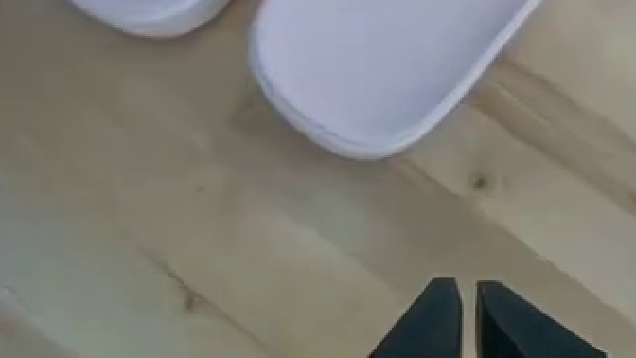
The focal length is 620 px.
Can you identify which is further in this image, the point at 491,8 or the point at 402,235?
the point at 402,235

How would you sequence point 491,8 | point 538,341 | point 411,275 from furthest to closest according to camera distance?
point 411,275 > point 491,8 > point 538,341

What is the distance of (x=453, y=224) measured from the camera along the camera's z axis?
0.234 meters

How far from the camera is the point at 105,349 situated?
0.247 m

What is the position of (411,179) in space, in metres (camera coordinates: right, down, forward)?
(0.037, 0.000, 0.238)

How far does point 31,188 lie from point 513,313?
0.714 feet

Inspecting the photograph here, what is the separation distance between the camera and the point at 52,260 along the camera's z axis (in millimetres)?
252

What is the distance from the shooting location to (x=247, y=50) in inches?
9.82

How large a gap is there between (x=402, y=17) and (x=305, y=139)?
0.200 ft

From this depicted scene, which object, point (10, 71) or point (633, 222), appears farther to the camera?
point (10, 71)

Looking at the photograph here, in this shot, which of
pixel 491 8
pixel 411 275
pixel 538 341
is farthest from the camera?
pixel 411 275

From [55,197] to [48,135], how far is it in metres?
0.024

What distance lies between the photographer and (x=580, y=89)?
0.761 feet

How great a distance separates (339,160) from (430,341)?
167 mm

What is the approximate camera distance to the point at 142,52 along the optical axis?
0.835 ft

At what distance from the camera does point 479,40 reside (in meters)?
0.208

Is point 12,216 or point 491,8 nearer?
point 491,8

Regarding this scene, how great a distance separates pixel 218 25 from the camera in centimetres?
25.2

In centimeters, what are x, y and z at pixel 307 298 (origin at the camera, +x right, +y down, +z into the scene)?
(-0.3, 4.6, 23.9)

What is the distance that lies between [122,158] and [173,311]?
6.2 centimetres

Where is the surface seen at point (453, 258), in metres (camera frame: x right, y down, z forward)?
(0.053, 0.031, 0.233)

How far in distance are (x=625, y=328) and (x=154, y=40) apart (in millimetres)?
215

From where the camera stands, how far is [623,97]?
0.230 meters
